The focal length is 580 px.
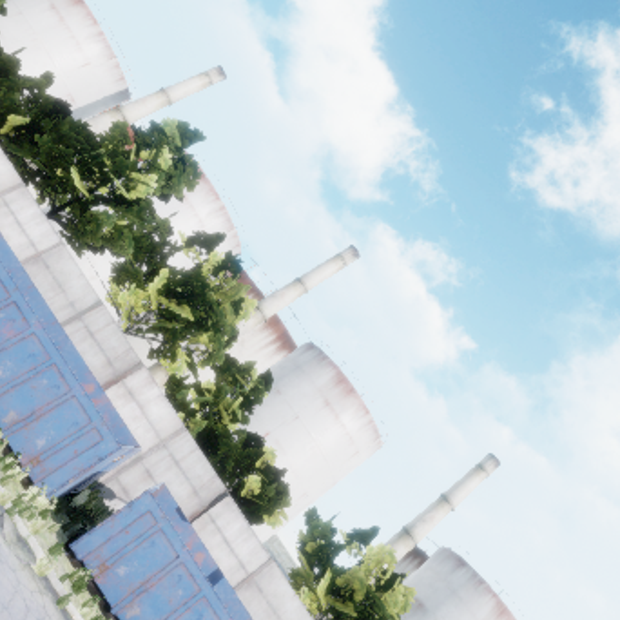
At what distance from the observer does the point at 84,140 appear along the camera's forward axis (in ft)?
85.5

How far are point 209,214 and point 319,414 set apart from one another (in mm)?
21783

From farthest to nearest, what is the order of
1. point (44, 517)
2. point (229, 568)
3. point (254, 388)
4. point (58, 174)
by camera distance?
point (254, 388), point (58, 174), point (229, 568), point (44, 517)

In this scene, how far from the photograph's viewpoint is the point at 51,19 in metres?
58.4

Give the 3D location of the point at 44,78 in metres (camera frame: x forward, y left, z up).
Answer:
(30.68, 13.37, 11.91)

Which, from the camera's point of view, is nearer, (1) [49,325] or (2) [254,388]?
(1) [49,325]

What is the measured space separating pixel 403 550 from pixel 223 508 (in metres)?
36.1

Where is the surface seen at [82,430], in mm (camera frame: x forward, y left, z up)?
(15808, 5708, -3008)

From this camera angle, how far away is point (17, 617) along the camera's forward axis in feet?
36.0

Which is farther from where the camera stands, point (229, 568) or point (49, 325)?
point (229, 568)

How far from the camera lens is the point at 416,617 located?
53.2 meters

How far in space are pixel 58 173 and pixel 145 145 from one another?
415 centimetres

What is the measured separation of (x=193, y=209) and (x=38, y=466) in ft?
142

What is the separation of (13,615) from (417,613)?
50.1 meters

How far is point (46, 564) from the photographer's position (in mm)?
12901

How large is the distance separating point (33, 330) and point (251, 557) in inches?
453

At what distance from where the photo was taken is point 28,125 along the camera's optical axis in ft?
90.3

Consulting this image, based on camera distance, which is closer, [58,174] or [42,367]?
[42,367]

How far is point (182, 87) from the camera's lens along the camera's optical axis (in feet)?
196

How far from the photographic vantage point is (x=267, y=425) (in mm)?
52850

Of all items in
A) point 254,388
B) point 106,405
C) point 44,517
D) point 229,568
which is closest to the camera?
point 44,517

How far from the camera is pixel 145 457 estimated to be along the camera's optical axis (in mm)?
22548

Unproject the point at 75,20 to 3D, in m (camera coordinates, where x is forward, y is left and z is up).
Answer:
(58.95, 22.98, 28.88)
